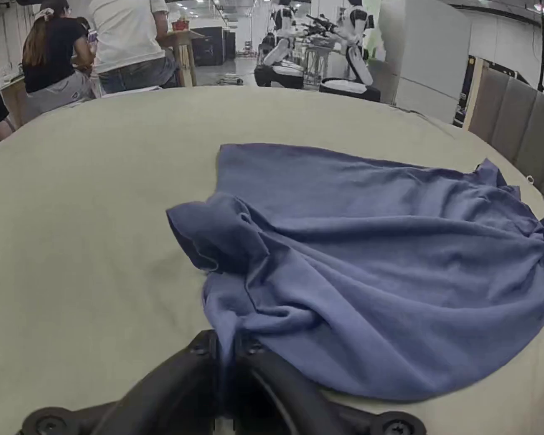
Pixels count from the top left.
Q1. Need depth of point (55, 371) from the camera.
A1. approx. 7.7 cm

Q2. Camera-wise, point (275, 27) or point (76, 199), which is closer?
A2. point (76, 199)

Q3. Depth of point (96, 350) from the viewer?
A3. approx. 9.7 cm

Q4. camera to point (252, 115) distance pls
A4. approx. 45.3 cm

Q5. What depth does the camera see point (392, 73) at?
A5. approx. 249.9 cm

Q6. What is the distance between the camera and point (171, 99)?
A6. approx. 57.3 cm

